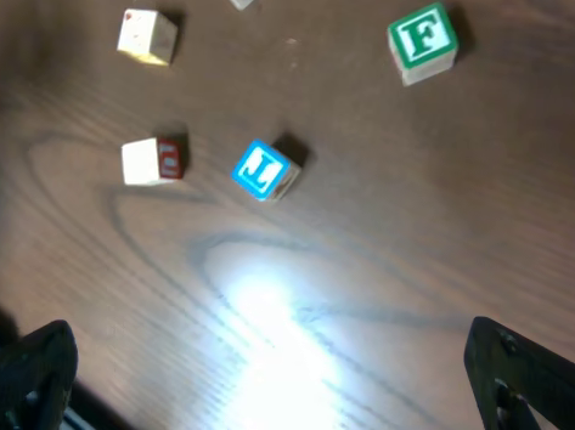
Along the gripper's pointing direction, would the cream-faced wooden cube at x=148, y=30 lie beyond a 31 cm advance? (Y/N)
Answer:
N
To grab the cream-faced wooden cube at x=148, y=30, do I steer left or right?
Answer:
left
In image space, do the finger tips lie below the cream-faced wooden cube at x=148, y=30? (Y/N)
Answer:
Y
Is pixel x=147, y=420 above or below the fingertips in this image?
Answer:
below
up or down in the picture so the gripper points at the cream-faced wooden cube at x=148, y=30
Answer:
up
